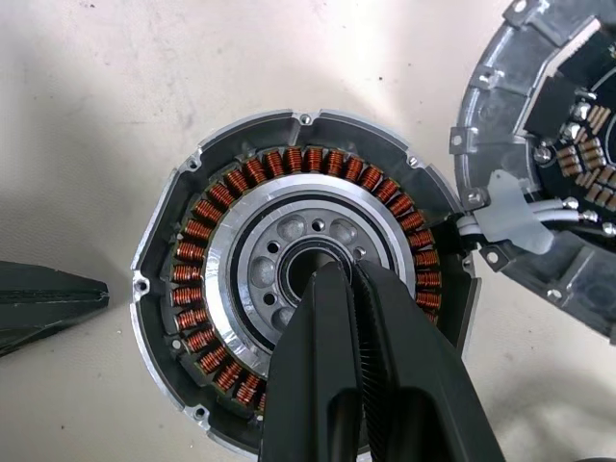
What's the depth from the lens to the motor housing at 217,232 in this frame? Approximately 100 mm.
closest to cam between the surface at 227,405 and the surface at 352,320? The surface at 352,320.
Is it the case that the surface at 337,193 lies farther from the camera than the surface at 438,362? Yes.
